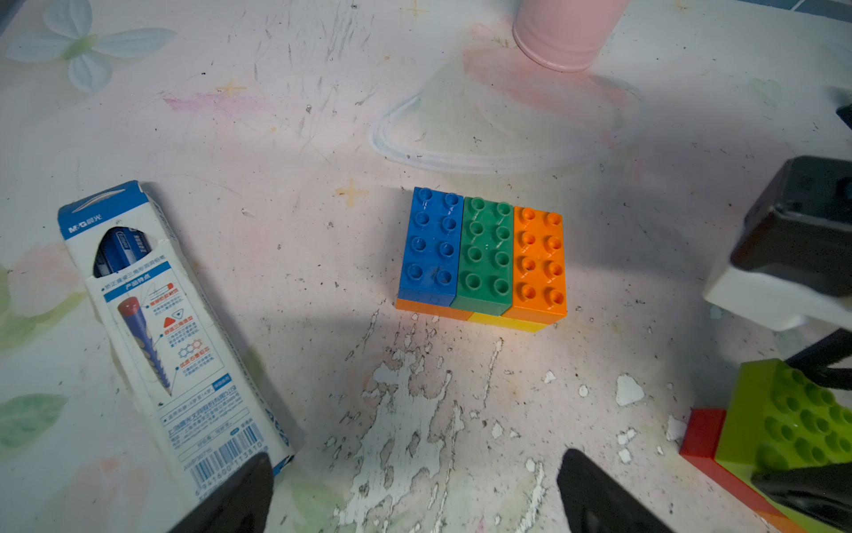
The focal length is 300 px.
Which is true of the pink cup compared with the green-orange block at 483,289: it is farther from the camera, or it is closer to the camera?
Farther
Looking through the camera, how would the orange brick at 404,304 have to move, left/right, up/down and forward/back, to end up at the green-orange block at 483,289?
0.046 m to the right, 0.009 m up, 0.021 m back
Which horizontal direction in the frame should the gripper slide to line up with the pink cup?
Right
With respect to the picture, does the pink cup head down or up to reach the green-orange block at 483,289?
Down
